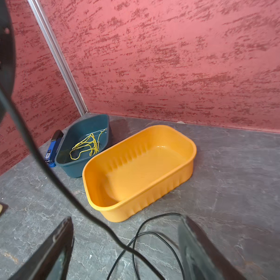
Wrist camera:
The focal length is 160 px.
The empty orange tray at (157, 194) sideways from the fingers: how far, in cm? 6.9 cm right.
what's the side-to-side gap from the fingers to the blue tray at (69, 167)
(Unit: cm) 14.1 cm left.
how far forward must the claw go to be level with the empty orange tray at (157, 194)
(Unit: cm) ~16.7 cm.
